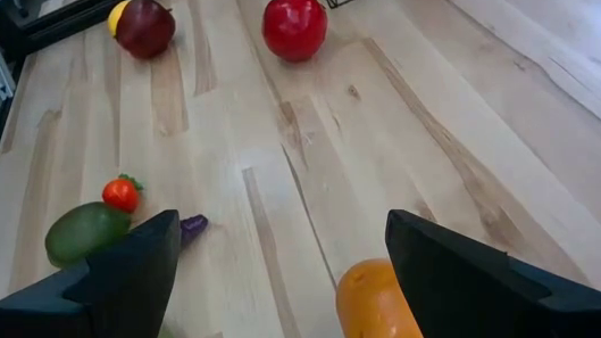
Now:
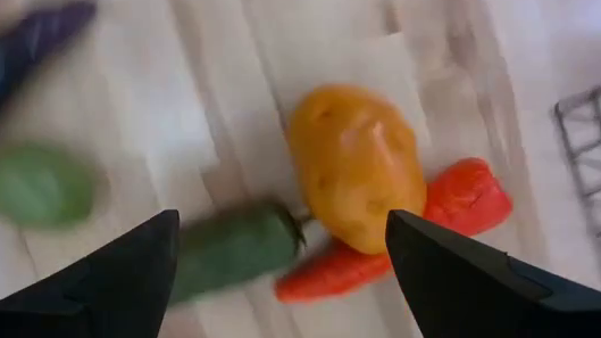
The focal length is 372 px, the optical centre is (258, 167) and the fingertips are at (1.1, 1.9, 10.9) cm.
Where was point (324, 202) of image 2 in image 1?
out of view
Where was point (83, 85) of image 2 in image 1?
[188, 280]
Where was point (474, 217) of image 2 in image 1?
out of view
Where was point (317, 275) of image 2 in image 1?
out of view
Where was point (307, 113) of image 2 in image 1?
[346, 280]
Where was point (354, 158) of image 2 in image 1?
[384, 311]
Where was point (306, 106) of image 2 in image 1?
[347, 275]
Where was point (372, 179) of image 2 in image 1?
[401, 328]
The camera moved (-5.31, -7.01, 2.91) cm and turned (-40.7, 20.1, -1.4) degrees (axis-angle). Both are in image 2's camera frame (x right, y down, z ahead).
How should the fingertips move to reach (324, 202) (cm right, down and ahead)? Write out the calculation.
In image 1: out of view, so can't triangulate
Depth ~ 18.4 cm
Right of the camera = (x - centre x) * depth / focal length = (324 - 258) * 18.4 / 372 = 3.3 cm
Down from the camera = (y - centre y) * depth / focal length = (202 - 167) * 18.4 / 372 = 1.7 cm
From the fingertips = (right, down, depth) - fingertips = (3.3, 1.7, 18.4) - (1.1, 1.9, 10.9) = (2.2, -0.2, 7.5) cm
Is that point where the fingertips would close? no
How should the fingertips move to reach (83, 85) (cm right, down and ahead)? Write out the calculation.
In image 1: (188, 280)
Lens distortion: small
Without the rotation = (188, 280) rotated by (40.7, -20.1, 1.4) degrees = (23, -8)
Shift in y = -8 - 85 = -93 px
Pixels from centre = -8 - 167 = -175 px
Depth = (focal length * move down - pixels from centre * move ahead) / shift = (372 * (-7.01) - (-175) * 2.91) / (-93) = (-2607.72 - (-509.25)) / (-93) = -2098.47 / (-93) = 22.6 cm
Right of the camera = (x - centre x) * depth / focal length = (83 - 258) * 22.6 / 372 = -10.6 cm
Down from the camera = (y - centre y) * depth / focal length = (85 - 167) * 22.6 / 372 = -5.0 cm
From the fingertips = (right, down, depth) - fingertips = (-10.6, -5.0, 22.6) - (1.1, 1.9, 10.9) = (-11.7, -6.9, 11.7) cm
Is that point where the fingertips would close? no
